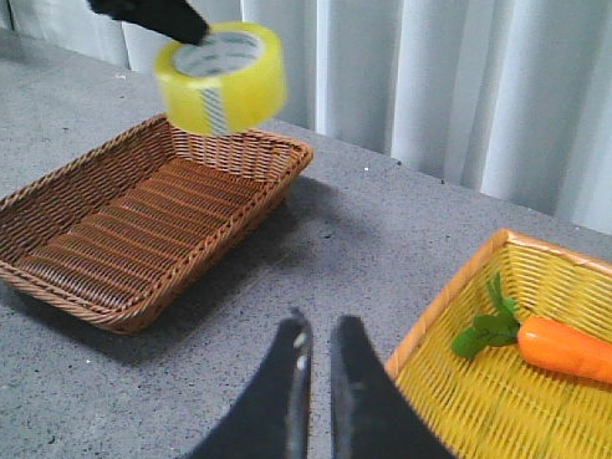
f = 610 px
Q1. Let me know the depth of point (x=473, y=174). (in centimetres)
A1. It's roughly 81.7 cm from the lens.

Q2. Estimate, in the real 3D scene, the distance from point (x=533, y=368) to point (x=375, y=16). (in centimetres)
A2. 48.6 cm

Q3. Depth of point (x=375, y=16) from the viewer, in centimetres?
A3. Somewhere near 78.6 cm.

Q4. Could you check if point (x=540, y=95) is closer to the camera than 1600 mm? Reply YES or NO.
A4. YES

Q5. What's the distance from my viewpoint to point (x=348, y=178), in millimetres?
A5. It's 795 mm away.

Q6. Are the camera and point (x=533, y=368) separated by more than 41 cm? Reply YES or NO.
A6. YES

